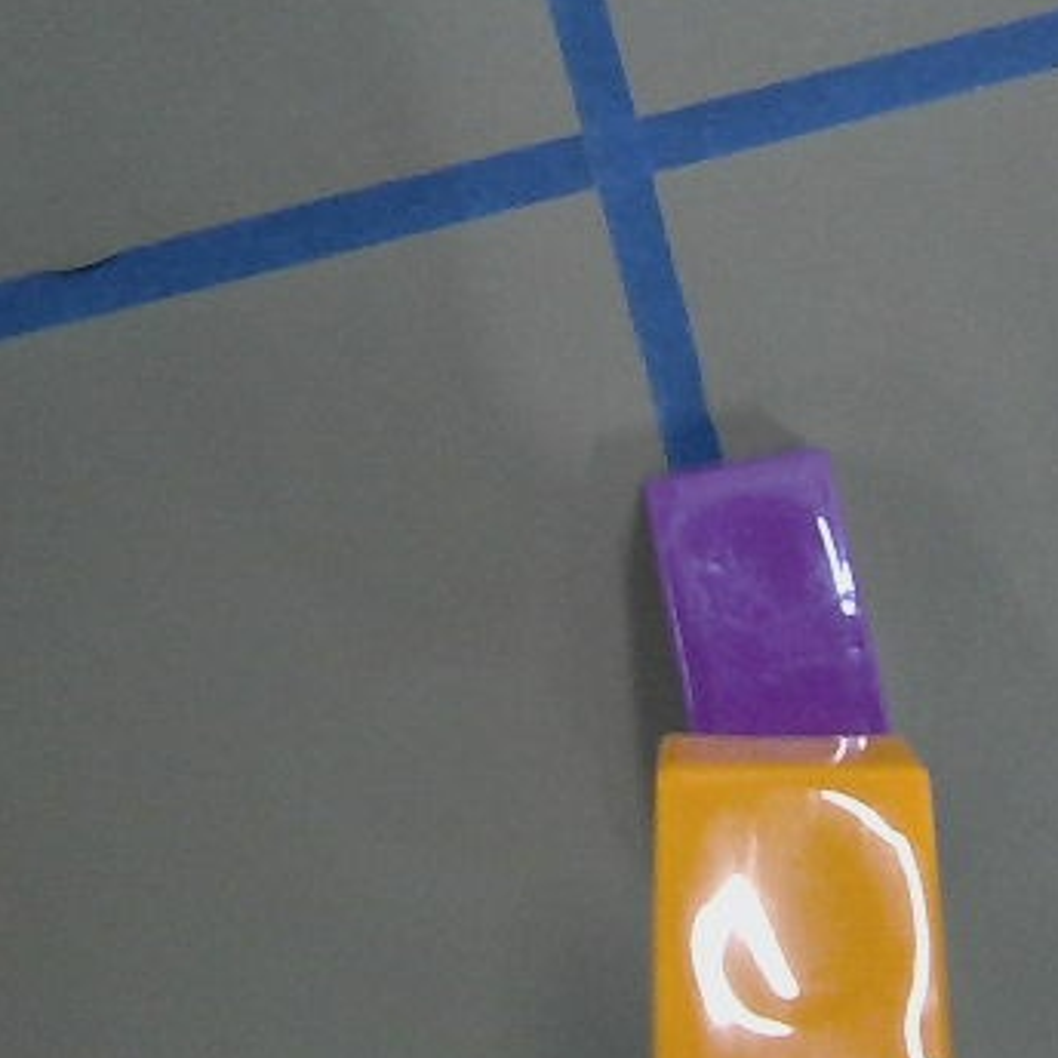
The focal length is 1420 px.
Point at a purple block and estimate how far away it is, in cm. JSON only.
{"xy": [776, 647], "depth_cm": 22.5}
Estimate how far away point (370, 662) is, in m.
0.255
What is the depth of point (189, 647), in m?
0.254
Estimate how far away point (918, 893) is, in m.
0.162
